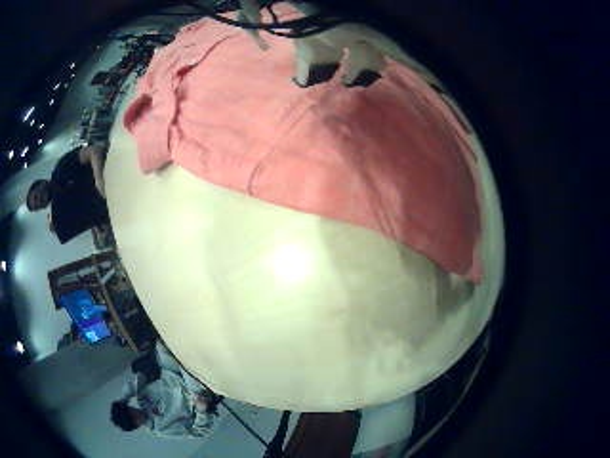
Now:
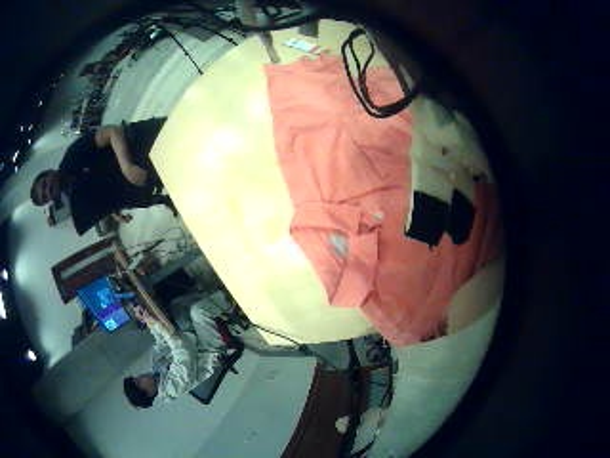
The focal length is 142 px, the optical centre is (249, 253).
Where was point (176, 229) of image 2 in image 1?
hidden
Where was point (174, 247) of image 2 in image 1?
hidden
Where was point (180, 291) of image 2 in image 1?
hidden
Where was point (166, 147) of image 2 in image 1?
[108, 165]
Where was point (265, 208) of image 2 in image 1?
[140, 213]
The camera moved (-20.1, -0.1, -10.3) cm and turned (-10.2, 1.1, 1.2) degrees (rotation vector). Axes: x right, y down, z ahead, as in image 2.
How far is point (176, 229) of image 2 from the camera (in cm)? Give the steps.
In image 1: hidden, so can't triangulate
Depth by eye ≈ 163.5 cm
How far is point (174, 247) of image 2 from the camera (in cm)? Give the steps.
In image 1: hidden, so can't triangulate
Depth by eye ≈ 181.2 cm
